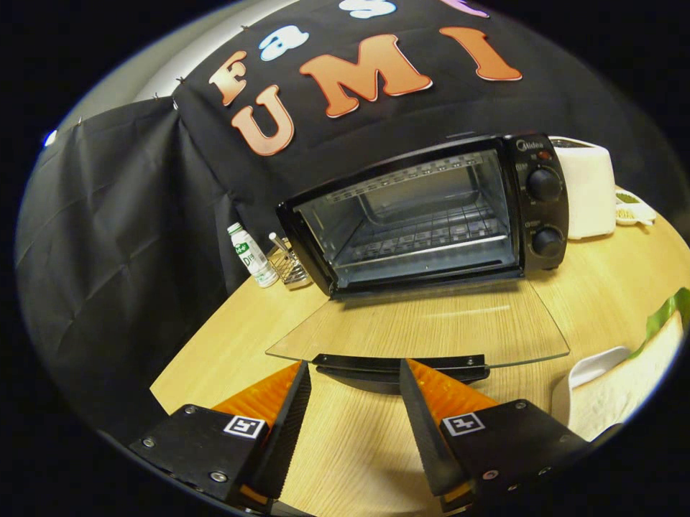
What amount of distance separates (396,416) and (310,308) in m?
0.248

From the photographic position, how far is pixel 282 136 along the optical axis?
691 mm

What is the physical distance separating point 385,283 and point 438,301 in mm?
74

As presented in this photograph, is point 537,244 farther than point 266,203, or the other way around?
point 266,203

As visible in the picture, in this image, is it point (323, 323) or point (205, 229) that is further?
point (205, 229)

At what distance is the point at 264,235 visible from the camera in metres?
1.001

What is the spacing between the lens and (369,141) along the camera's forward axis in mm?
607

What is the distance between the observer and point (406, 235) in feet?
1.225

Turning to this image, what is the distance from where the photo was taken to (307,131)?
65.0 centimetres

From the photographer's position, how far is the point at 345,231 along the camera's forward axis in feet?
1.250

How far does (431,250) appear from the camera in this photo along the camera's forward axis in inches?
11.42

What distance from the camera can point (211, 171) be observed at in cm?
86.0

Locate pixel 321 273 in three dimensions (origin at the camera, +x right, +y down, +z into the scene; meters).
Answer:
(-0.032, 0.023, 0.324)

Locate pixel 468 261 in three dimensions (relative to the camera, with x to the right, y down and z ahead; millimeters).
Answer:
(151, 3, 261)

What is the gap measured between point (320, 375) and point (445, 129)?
68.3cm

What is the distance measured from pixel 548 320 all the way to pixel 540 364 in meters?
0.057

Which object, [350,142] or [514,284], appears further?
[350,142]
